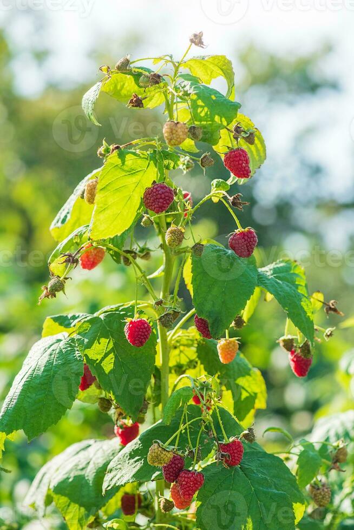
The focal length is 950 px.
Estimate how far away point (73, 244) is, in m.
0.645
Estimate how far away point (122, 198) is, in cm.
60.7
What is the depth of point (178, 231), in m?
0.617
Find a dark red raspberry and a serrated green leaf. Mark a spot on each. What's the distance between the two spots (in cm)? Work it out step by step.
Dark red raspberry: pixel (158, 197), depth: about 60.5 cm
Serrated green leaf: pixel (162, 432), depth: about 62.0 cm
Difference across the image: about 15.3 cm
Depth difference = 62.0 - 60.5 = 1.5 cm
Straight-line distance = sqrt(difference across the image^2 + depth difference^2) = sqrt(15.3^2 + 1.5^2) = 15.4 cm
